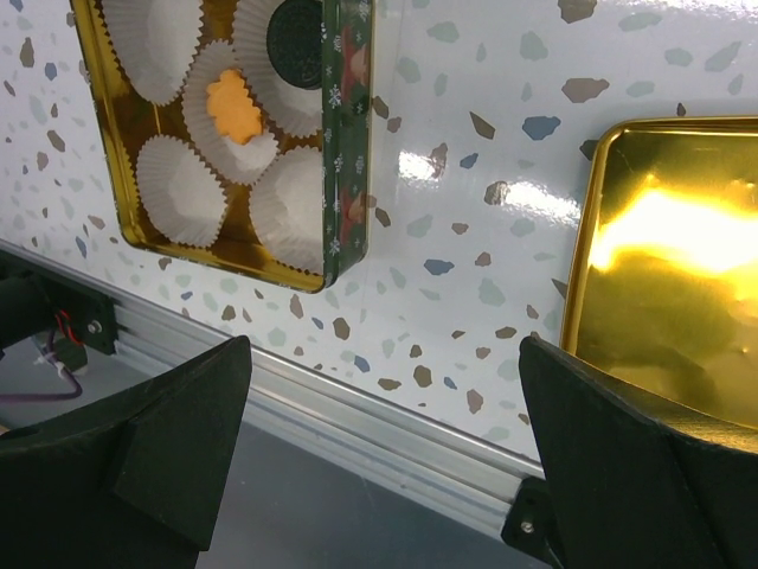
1. How far forward, along the gripper's axis, is the orange flower-shaped cookie from the tips of the jaws?
18.7 cm
2. How far should the hand move laterally to line up with the orange flower-shaped cookie?
left: 9.3 cm
